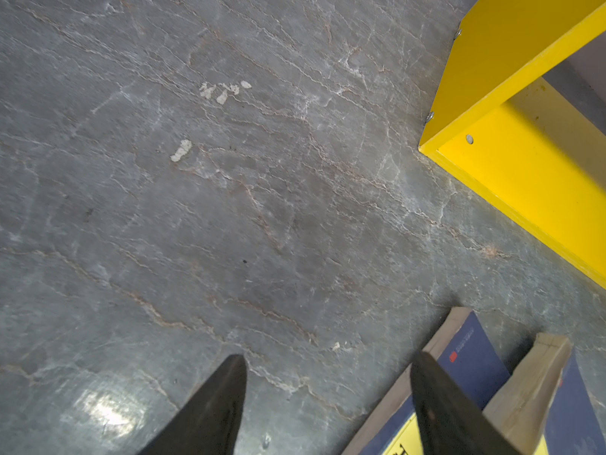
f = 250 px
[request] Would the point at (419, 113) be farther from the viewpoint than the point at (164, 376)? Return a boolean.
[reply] true
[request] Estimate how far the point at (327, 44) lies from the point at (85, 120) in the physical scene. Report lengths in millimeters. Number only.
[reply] 192
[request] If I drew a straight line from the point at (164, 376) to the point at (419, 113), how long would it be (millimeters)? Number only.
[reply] 281
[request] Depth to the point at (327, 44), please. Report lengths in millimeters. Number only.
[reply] 230
